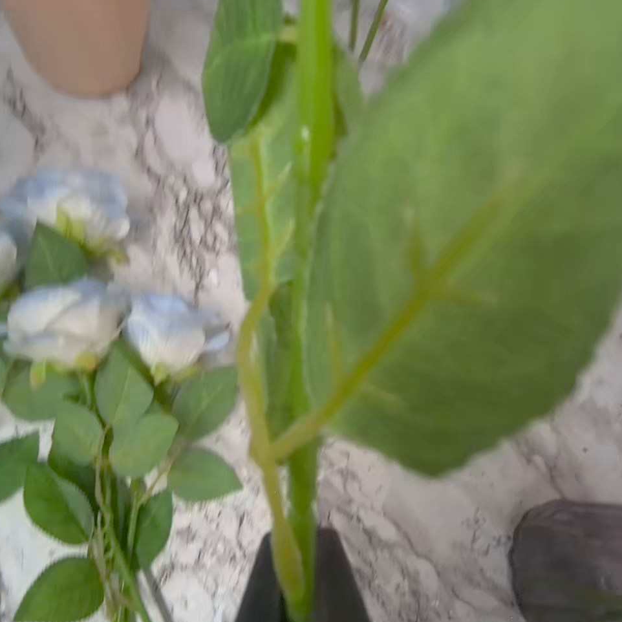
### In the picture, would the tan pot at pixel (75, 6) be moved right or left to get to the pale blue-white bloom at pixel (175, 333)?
right

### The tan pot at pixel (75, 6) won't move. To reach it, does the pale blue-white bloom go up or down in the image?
up

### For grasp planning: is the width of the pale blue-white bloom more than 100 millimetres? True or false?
false

